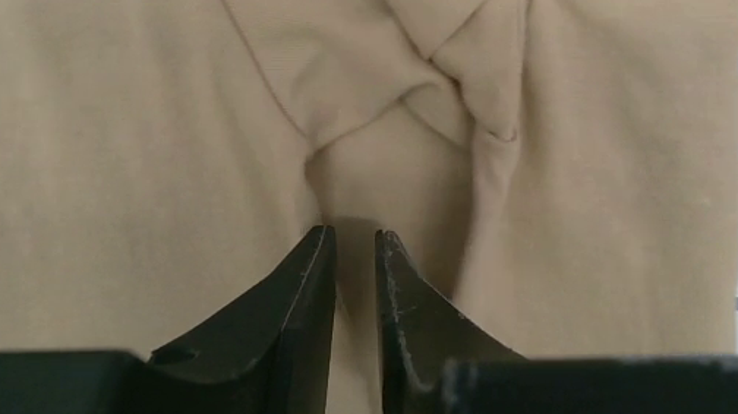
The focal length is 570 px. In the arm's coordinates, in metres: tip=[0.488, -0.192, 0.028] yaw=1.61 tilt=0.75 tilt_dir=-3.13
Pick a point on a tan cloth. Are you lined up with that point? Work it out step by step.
Tan cloth: at (82, 56)
Going straight down, the gripper lands at: (354, 234)
Offset right in the picture ≈ -0.074 m
Offset up in the picture ≈ 0.048 m
Picture right, in the arm's axes = (cos(yaw), sin(yaw)) = (cos(1.61), sin(1.61)) = (-0.039, 0.999)
Picture up, in the arm's axes = (-sin(yaw), cos(yaw)) = (-0.999, -0.039)
Move = offset right × picture right + offset up × picture up = -0.074 × (-0.039, 0.999) + 0.048 × (-0.999, -0.039) = (-0.045, -0.076) m
New position = tip + move = (0.488, -0.192) + (-0.045, -0.076) = (0.443, -0.268) m
Distance to move = √((-0.045)² + (-0.076)²) = 0.088 m
Lined up (within 0.02 m)? 0.088 ≥ 0.02, so no
